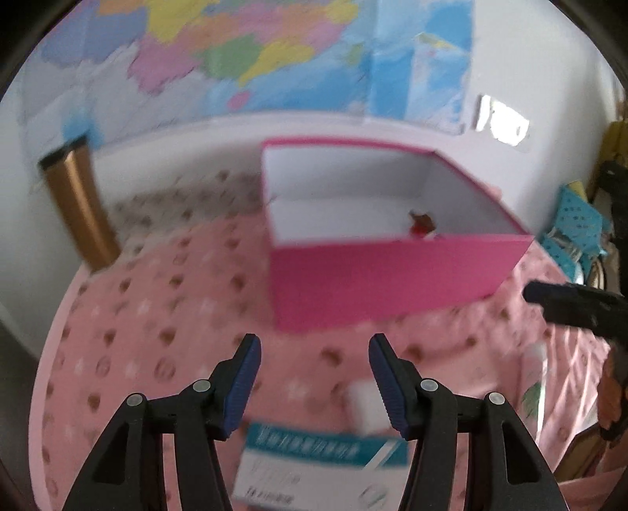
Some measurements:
the spot at pixel (285, 401) camera depth: 6.8 inches
camera range to the spot at pixel (429, 203): 15.4 inches
estimated depth of the spot at pixel (246, 415): 6.4 inches
dist the spot at pixel (358, 454) to the spot at pixel (269, 108): 16.5 inches
